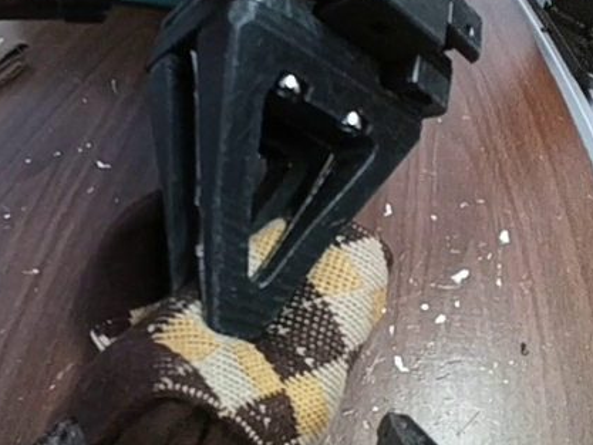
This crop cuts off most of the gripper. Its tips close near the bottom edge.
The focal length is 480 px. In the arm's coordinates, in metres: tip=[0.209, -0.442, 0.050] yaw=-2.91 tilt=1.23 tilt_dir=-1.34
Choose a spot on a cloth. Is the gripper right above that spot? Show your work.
Cloth: at (201, 414)
Going straight down, the gripper lands at: (232, 442)
Offset right in the image ≈ -0.007 m
Offset up in the image ≈ 0.005 m
Image right, in the arm's axes = (cos(yaw), sin(yaw)) = (cos(-2.91), sin(-2.91)) = (-0.973, -0.230)
Image up, in the arm's axes = (-sin(yaw), cos(yaw)) = (0.230, -0.973)
Move = offset right * image right + offset up * image up = -0.007 * (-0.973, -0.230) + 0.005 * (0.230, -0.973) = (0.008, -0.003) m
Goal = tip + move = (0.209, -0.442) + (0.008, -0.003) = (0.217, -0.445) m
Distance to move = sqrt(0.008^2 + (-0.003)^2) = 0.009 m
Lined up (within 0.02 m)? 0.009 < 0.02, so yes
